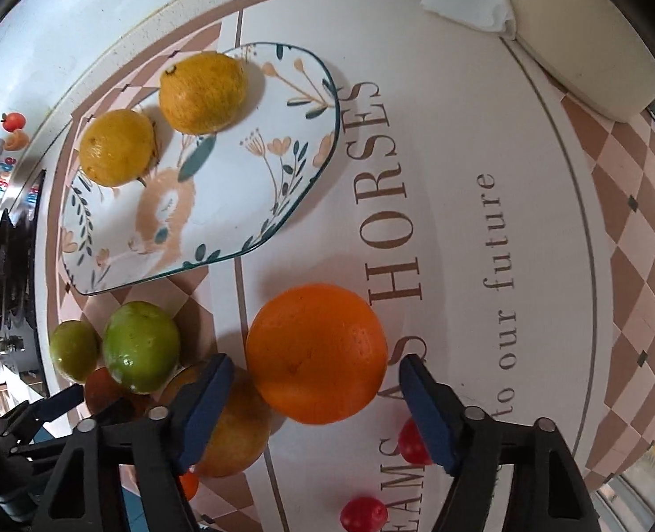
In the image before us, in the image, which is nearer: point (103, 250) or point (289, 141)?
point (289, 141)

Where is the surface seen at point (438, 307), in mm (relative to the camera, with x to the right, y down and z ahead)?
(58, 20, 133)

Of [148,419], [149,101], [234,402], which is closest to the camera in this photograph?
[148,419]

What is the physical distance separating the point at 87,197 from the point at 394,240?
28.1 cm

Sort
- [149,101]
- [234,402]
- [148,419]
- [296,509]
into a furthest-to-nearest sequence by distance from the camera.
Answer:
[149,101] > [296,509] > [234,402] > [148,419]

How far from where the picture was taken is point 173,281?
168 millimetres

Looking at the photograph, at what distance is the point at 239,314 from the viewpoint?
155mm

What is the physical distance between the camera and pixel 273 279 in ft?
0.499

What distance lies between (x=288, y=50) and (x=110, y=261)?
0.677 feet

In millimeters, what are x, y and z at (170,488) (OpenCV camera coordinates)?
(-35, 50, 39)

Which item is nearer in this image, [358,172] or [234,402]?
[234,402]

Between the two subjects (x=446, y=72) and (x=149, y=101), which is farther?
(x=149, y=101)

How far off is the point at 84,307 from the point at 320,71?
0.293 m

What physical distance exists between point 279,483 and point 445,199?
0.208 metres

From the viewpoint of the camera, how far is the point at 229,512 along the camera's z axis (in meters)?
0.148

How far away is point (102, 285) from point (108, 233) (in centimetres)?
5.1

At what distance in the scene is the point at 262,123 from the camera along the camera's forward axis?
0.501ft

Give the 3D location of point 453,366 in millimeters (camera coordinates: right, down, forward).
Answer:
(68, 52, 128)

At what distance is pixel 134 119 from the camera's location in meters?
0.135

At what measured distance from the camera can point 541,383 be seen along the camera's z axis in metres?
0.115

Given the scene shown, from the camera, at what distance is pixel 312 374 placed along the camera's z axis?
0.097m

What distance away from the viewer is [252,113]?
0.155 m

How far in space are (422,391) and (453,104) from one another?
161 mm
